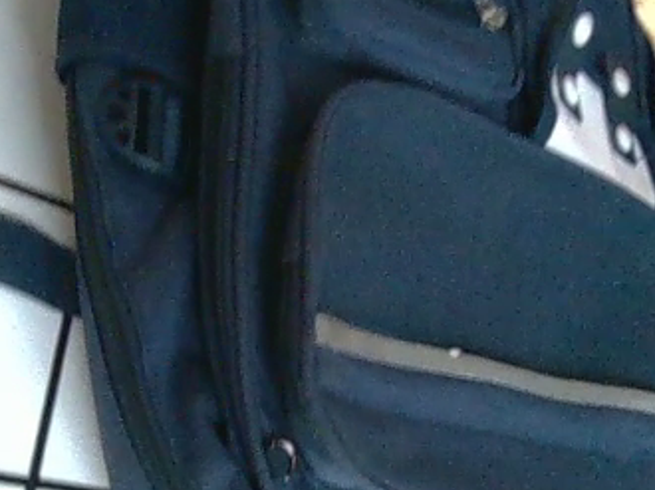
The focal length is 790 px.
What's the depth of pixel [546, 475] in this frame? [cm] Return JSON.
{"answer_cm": 28.3}
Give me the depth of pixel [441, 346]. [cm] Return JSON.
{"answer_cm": 27.4}
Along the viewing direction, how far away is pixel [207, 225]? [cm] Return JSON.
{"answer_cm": 26.2}
